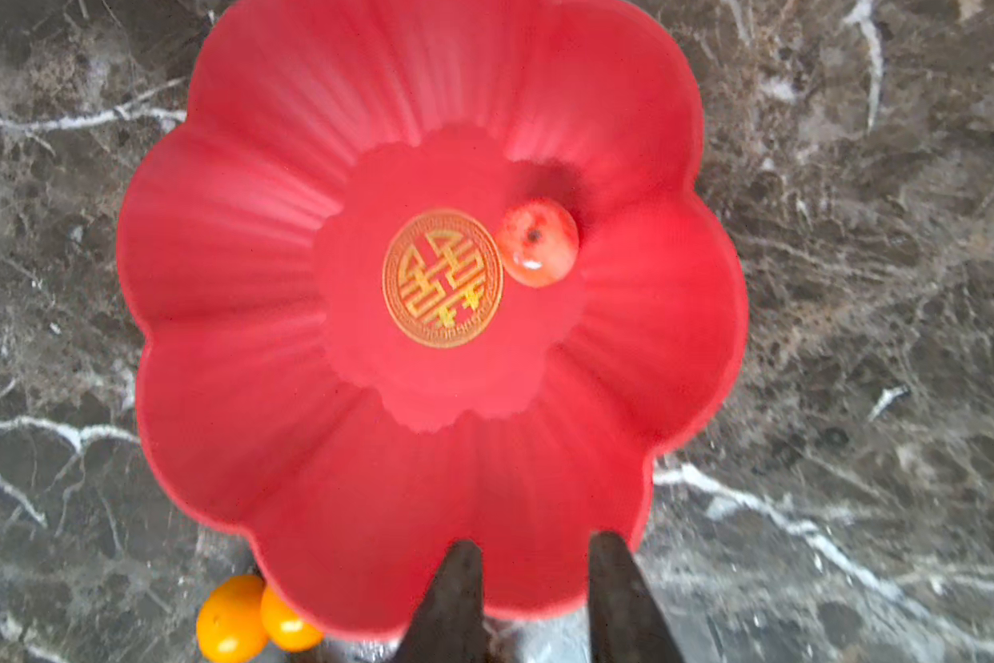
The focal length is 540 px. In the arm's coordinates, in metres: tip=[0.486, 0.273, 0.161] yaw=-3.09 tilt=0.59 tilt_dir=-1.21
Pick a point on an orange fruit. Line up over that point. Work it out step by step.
Orange fruit: pixel (230, 630)
Going straight down, the gripper lands at: (596, 432)
Error right in the image ~ -0.161 m
Error up in the image ~ -0.088 m
Image right, in the arm's axes = (cos(yaw), sin(yaw)) = (cos(-3.09), sin(-3.09)) = (-0.999, -0.052)
Image up, in the arm's axes = (-sin(yaw), cos(yaw)) = (0.052, -0.999)
Move = error right * image right + error up * image up = -0.161 * (-0.999, -0.052) + (-0.088) * (0.052, -0.999) = (0.156, 0.096) m
Target = tip + move = (0.486, 0.273) + (0.156, 0.096) = (0.642, 0.369) m
Distance to move = sqrt(0.156**2 + 0.096**2) = 0.183 m
Lined up to begin with (within 0.02 m)? 0.183 >= 0.02, so no
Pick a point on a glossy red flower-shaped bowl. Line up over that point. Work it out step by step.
Glossy red flower-shaped bowl: pixel (385, 403)
Going straight down, the gripper lands at: (596, 432)
Error right in the image ~ -0.102 m
Error up in the image ~ 0.001 m
Image right, in the arm's axes = (cos(yaw), sin(yaw)) = (cos(-3.09), sin(-3.09)) = (-0.999, -0.052)
Image up, in the arm's axes = (-sin(yaw), cos(yaw)) = (0.052, -0.999)
Move = error right * image right + error up * image up = -0.102 * (-0.999, -0.052) + 0.001 * (0.052, -0.999) = (0.102, 0.004) m
Target = tip + move = (0.486, 0.273) + (0.102, 0.004) = (0.588, 0.277) m
Distance to move = sqrt(0.102**2 + 0.004**2) = 0.102 m
Lined up to begin with (within 0.02 m)? 0.102 >= 0.02, so no
